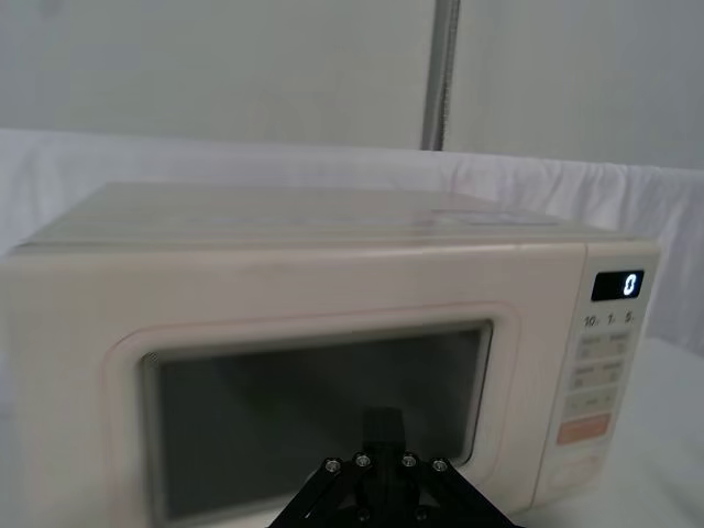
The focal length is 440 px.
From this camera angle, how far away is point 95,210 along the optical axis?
306 mm

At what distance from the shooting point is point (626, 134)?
0.986m

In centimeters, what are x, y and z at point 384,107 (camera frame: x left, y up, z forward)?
(-5.6, 30.2, 83.2)

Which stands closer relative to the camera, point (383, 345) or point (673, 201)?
point (383, 345)

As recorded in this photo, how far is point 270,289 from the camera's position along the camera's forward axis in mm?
230

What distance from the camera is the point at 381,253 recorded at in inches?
9.89

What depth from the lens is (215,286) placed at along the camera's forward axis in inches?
8.63

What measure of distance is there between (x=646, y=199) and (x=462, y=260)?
0.729m

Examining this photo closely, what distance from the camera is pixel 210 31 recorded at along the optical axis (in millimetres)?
709

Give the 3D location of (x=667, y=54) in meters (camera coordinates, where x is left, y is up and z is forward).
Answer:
(-0.690, 0.466, 0.955)

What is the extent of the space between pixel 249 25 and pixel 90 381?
68.9cm

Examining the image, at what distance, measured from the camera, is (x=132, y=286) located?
20.5 cm

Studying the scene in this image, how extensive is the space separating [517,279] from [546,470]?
7.39 inches

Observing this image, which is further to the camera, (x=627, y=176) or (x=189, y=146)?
(x=627, y=176)

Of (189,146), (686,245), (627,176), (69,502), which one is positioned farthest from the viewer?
(686,245)

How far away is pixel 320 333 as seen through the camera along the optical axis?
251 millimetres

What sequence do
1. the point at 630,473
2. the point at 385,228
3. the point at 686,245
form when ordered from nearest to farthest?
the point at 385,228, the point at 630,473, the point at 686,245

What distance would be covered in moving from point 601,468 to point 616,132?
0.842 meters

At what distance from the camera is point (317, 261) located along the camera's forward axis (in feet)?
0.774

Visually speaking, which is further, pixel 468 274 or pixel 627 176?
pixel 627 176

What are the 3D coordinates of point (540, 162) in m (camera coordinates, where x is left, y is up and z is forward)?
(-0.305, 0.170, 0.714)

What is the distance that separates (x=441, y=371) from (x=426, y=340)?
0.102 feet

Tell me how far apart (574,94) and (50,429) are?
40.96 inches
